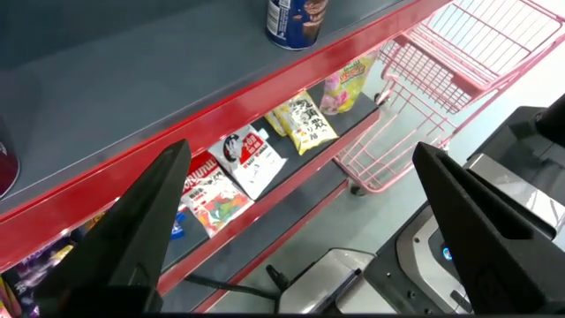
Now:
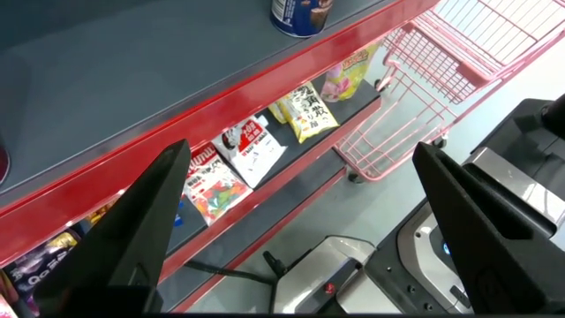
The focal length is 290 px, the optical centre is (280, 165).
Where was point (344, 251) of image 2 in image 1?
[348, 264]
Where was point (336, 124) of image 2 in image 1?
[336, 135]
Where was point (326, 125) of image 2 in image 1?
[325, 137]
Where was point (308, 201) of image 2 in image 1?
[310, 214]
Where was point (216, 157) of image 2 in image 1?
[218, 170]
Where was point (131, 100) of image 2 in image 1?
[132, 109]
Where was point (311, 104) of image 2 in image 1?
[310, 117]
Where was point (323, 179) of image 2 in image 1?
[325, 192]
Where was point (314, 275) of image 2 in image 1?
[318, 288]
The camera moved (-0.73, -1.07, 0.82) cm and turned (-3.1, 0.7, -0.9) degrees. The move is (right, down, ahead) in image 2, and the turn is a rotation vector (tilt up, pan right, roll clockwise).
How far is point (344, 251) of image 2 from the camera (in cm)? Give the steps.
In image 1: (348, 264)
Lens distortion: small
Corrected for the turn = (348, 264) rotated by (3.1, -0.7, 0.9) degrees = (342, 248)
Disparity in y = 248 - 251 = -3 px, too small to triangulate
Depth: about 96.4 cm
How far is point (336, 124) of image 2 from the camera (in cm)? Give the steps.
In image 1: (336, 135)
Lens distortion: small
Corrected for the turn = (336, 135) rotated by (3.1, -0.7, 0.9) degrees = (333, 120)
Disparity in y = 120 - 124 = -4 px, too small to triangulate
Depth: about 79.1 cm
